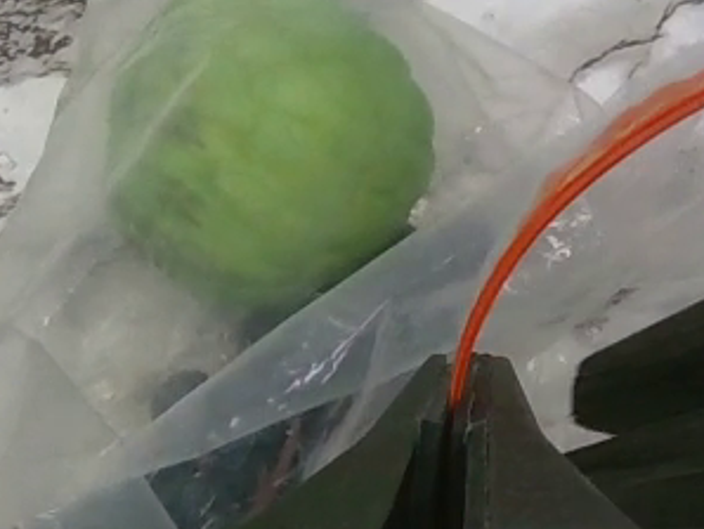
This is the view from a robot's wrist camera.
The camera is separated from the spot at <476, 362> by 14 centimeters.
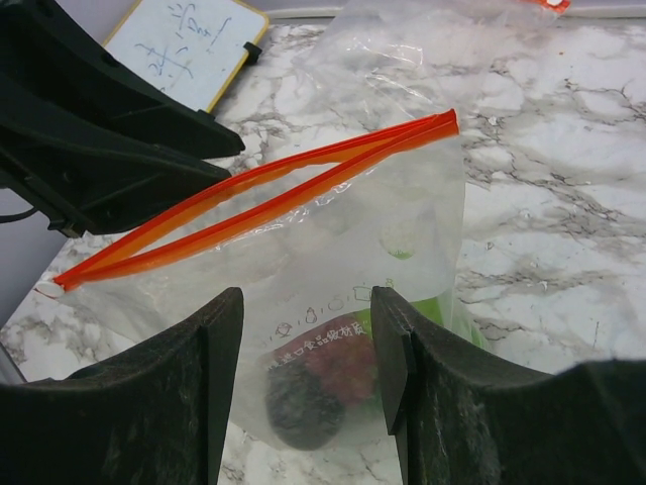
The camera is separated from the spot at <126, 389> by 6 centimeters.
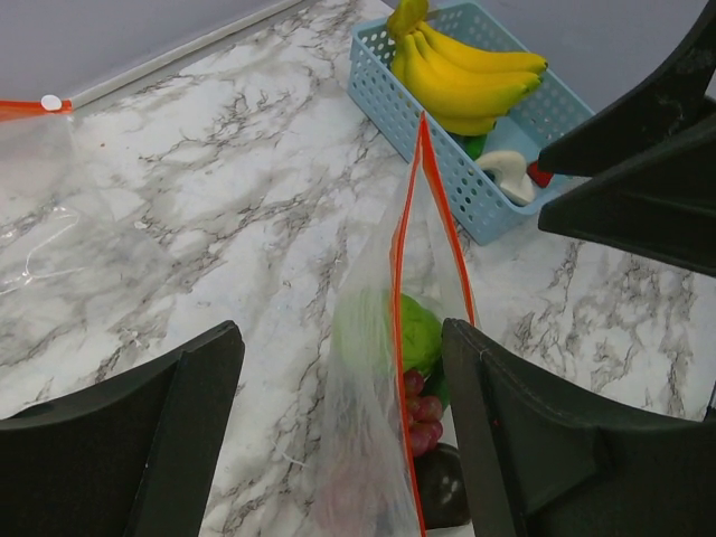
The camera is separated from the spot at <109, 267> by 39 centimeters.
